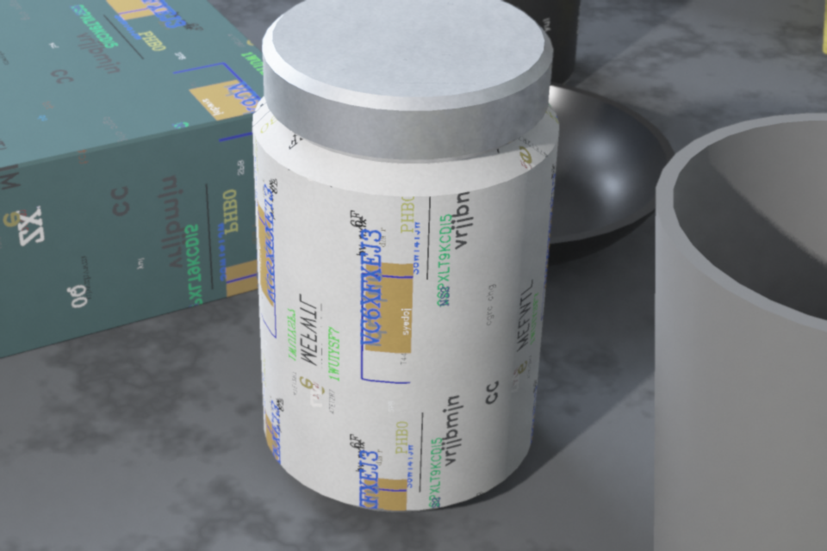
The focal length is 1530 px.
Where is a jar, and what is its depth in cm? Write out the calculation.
Position in the image: (402, 244)
Opposite edges: (258, 256), (547, 256)
Size in pixels = 547 − 258 = 289 px
Actual size ≈ 6.5 cm
Depth = focal length × actual size / size in pixels = 1530 × 6.5 / 289 = 34.4 cm
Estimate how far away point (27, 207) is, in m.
0.390
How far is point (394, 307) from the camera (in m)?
0.323
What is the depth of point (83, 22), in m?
0.456
